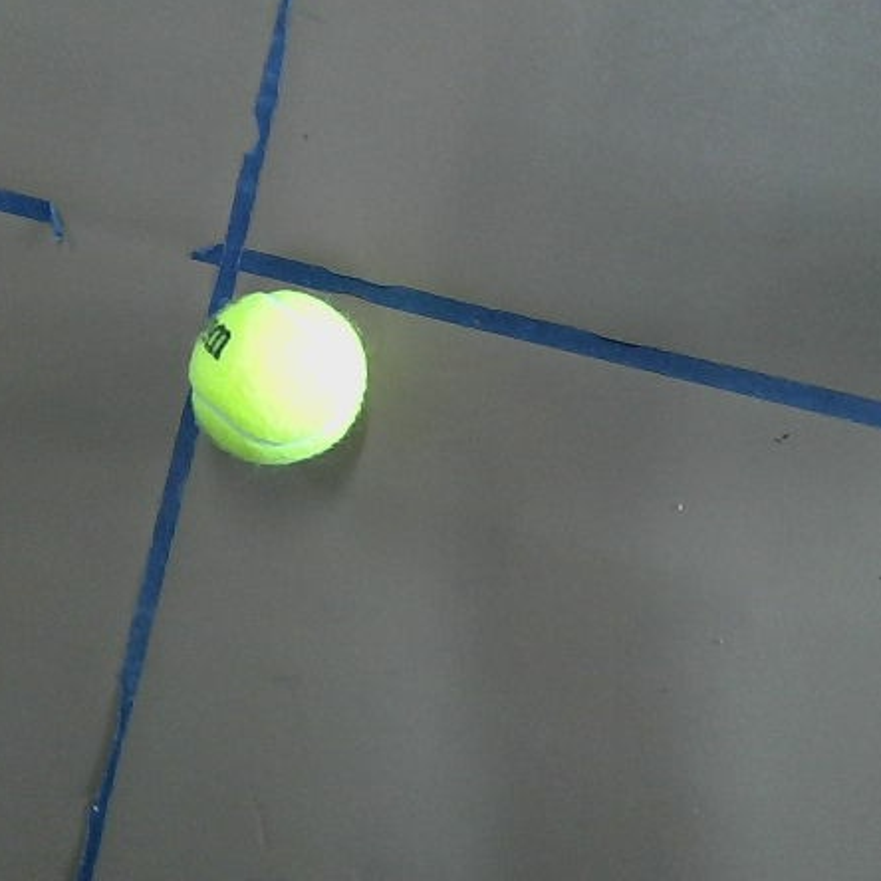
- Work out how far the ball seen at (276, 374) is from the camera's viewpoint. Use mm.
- Roughly 330mm.
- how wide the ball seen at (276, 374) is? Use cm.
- Roughly 6.5cm.
